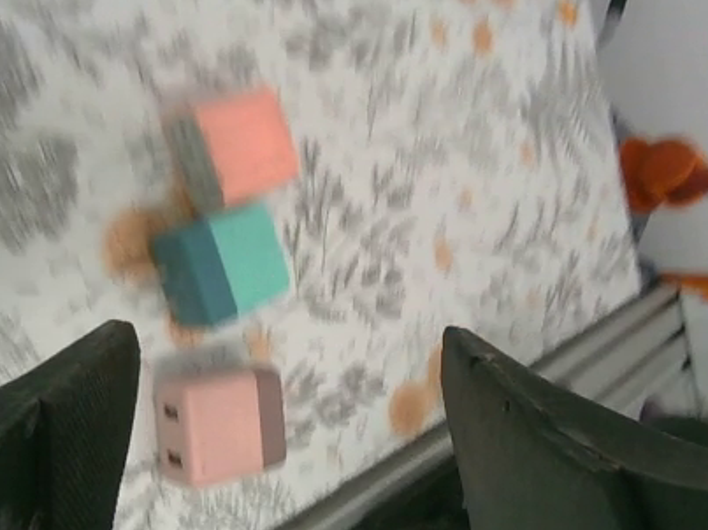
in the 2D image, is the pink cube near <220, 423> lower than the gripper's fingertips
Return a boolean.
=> True
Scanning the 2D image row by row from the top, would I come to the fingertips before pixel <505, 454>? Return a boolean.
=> True
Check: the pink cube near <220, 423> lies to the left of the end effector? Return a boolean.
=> True
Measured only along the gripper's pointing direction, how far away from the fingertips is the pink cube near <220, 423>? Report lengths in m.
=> 0.036
